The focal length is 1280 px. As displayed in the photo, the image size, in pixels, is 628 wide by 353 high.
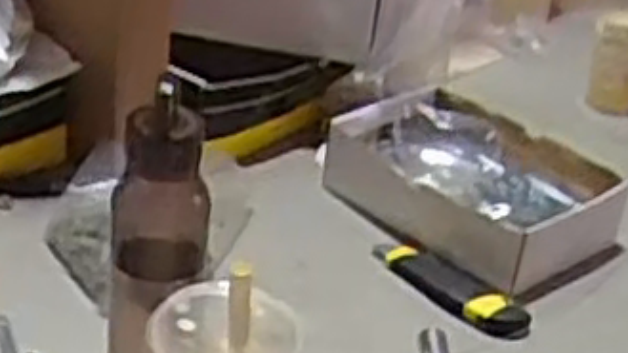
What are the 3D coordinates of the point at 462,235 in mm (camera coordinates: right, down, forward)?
(134, 54, 1163)

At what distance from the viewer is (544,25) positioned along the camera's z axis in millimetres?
1585

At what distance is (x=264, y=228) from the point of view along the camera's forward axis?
1116 mm

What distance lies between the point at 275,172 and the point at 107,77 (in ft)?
0.613

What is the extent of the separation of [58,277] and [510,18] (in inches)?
27.84

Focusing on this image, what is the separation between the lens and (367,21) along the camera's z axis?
126.3 cm

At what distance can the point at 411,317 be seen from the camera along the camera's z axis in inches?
39.96

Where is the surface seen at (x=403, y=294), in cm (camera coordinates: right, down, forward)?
(7.4, 9.7, 105.6)

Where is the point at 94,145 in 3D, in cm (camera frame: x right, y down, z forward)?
(-20.1, -2.8, 116.3)

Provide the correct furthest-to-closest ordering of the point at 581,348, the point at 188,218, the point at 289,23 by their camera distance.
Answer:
the point at 289,23
the point at 581,348
the point at 188,218

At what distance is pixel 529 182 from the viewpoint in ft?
3.911

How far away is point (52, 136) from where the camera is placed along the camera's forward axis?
44.95 inches

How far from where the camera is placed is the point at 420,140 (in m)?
1.181

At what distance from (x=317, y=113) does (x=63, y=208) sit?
0.960 feet

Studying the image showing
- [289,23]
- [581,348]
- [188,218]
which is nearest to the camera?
[188,218]

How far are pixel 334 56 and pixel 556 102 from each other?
0.429 meters

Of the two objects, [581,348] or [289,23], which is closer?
[581,348]

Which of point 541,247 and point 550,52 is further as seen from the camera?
point 550,52

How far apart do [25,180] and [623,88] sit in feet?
2.143

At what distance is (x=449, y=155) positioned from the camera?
117.4cm

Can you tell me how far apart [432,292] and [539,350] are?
0.098 m

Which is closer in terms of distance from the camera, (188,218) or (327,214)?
(188,218)

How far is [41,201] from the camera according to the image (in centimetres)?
112.1
